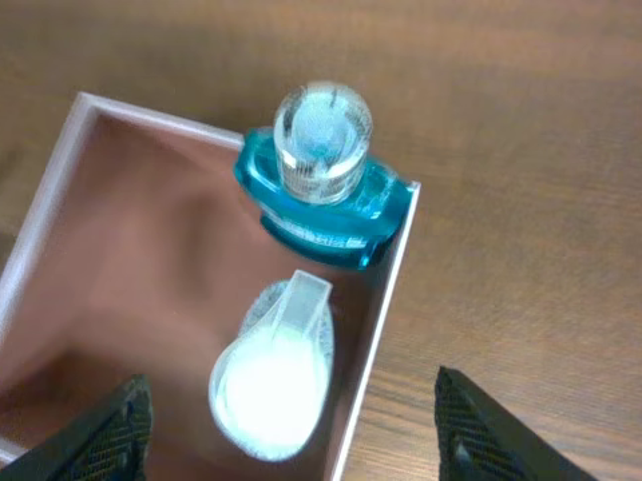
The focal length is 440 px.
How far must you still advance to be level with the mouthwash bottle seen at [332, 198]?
0.079 meters
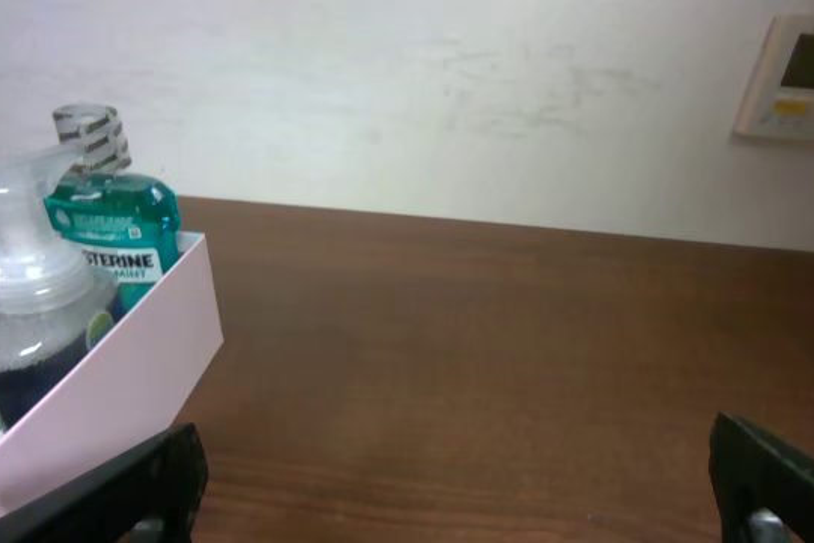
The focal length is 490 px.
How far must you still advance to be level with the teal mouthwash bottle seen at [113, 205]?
0.204 meters
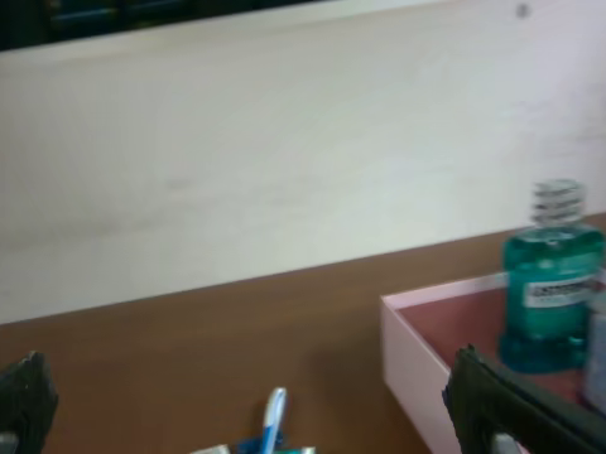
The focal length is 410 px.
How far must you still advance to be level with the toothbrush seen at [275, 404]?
0.181 meters
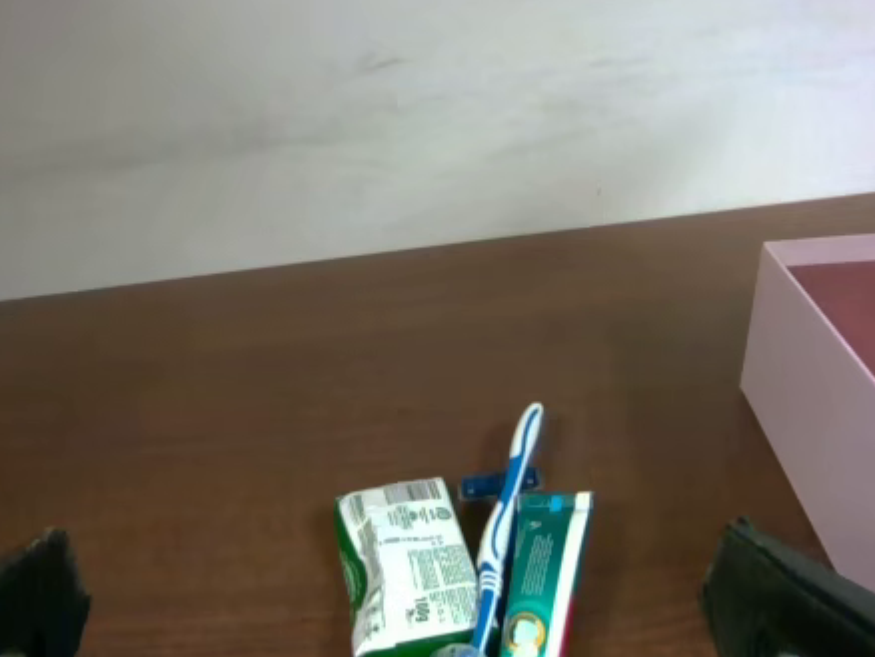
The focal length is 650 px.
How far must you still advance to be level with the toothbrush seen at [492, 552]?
0.134 meters
